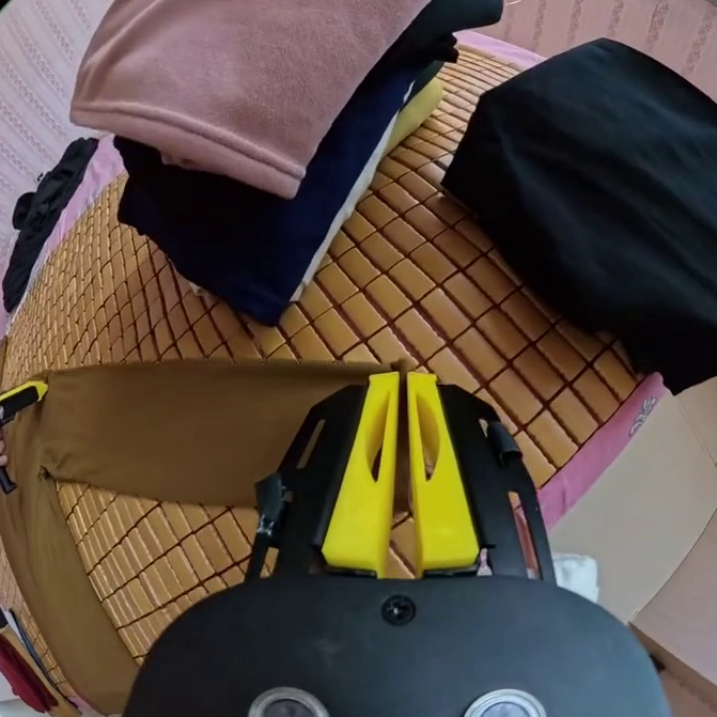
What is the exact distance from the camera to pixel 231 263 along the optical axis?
6.82 inches

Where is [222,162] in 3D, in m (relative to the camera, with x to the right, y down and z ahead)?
(-0.063, -0.088, 0.113)

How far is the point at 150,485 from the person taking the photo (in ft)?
0.639

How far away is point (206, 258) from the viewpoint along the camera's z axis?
18.0cm

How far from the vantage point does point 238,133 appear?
0.342 ft

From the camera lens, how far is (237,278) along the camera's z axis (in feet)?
0.581

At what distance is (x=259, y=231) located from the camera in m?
0.161

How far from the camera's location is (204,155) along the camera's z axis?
0.353 ft

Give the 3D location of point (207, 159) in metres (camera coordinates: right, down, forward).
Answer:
(-0.069, -0.088, 0.110)

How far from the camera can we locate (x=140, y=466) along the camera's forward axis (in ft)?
0.640

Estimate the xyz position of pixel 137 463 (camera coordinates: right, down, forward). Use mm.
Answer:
(-179, 79, 196)

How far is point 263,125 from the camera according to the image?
0.107m
